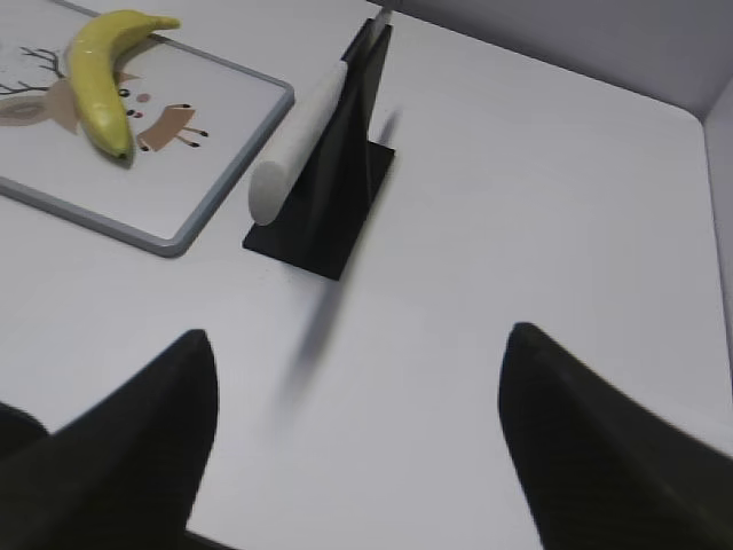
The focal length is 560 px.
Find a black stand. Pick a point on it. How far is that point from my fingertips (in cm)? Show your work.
Where the fingertips would meet: pixel (363, 371), depth ≈ 12.1 cm
Black stand: pixel (316, 228), depth ≈ 41.4 cm
Ahead = object depth - fingertip depth = 41.4 - 12.1 = 29.3 cm
Right of the fingertips ≈ -3.7 cm
Down from the fingertips ≈ -4.4 cm
Total distance = √(ahead² + right² + down²) = √(29.3² + (-3.7)² + (-4.4)²) = 29.9 cm
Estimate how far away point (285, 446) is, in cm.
33.9
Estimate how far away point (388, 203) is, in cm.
47.5
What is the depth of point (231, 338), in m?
0.375
